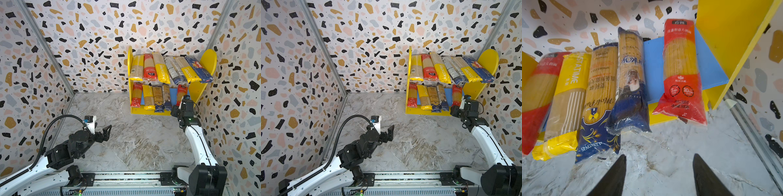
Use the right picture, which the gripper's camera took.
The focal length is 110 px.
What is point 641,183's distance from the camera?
0.29m

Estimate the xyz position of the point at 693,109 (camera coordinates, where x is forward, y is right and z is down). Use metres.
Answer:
(0.174, 0.067, 0.017)

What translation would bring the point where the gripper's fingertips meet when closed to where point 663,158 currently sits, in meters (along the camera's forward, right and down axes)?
(0.212, 0.026, 0.109)

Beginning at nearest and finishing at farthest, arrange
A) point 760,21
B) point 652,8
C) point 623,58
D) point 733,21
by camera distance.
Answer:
point 760,21, point 733,21, point 623,58, point 652,8

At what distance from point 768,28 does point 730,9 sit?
144 millimetres

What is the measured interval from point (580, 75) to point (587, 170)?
259 mm

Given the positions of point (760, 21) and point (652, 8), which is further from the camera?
point (652, 8)

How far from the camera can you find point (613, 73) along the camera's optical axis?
269 millimetres

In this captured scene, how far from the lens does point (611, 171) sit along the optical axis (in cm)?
7.5

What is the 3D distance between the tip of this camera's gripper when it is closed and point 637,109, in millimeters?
108

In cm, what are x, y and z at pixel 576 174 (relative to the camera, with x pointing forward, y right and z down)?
(34.3, -22.5, 21.1)

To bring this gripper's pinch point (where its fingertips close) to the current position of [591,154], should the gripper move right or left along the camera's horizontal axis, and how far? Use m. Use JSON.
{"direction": "left", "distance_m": 0.108}

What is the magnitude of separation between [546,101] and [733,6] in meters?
0.42

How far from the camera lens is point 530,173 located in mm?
377

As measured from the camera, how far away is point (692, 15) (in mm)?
418

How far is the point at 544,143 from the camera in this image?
0.660 feet

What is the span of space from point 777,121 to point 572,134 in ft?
1.52

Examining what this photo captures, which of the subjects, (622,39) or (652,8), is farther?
(652,8)

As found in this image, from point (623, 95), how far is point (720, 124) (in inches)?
11.19

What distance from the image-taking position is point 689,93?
0.18 metres

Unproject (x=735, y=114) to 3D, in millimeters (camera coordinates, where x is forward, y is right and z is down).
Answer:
(323, 258, 49)

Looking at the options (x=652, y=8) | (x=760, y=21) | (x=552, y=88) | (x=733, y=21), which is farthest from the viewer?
(x=652, y=8)

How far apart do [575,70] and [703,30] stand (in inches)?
13.56

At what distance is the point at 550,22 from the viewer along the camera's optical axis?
368 millimetres

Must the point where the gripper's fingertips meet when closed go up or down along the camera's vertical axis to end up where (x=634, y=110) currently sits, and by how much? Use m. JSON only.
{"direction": "up", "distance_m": 0.030}

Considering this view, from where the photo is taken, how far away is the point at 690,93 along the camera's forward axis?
181 millimetres
